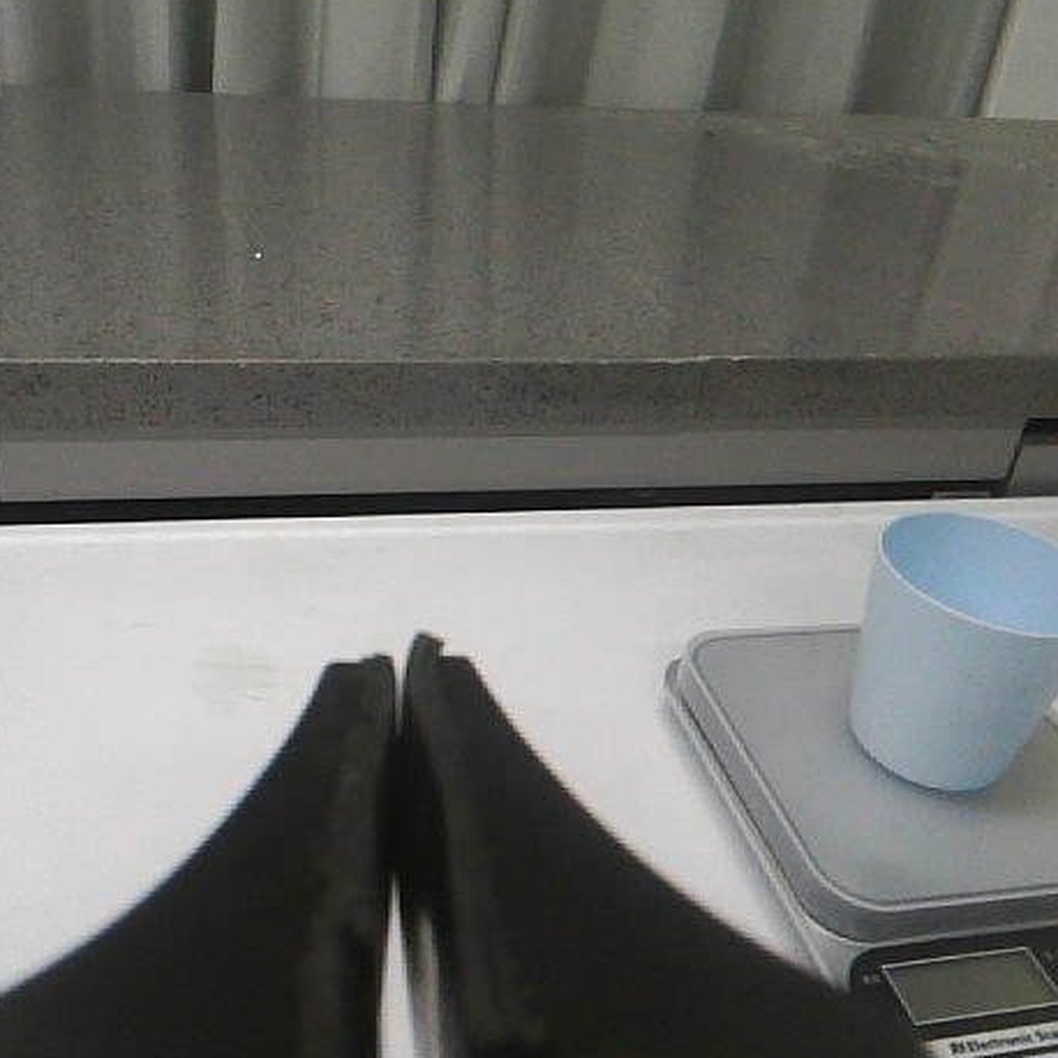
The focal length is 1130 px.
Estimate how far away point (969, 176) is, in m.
0.981
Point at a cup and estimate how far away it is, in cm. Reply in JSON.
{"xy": [927, 677], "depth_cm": 38.8}
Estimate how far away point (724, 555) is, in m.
0.612
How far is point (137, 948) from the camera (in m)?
0.068
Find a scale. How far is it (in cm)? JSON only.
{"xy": [973, 913], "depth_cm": 37.5}
